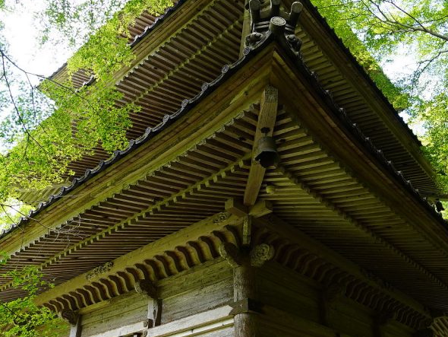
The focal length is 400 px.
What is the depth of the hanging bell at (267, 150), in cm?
346.1
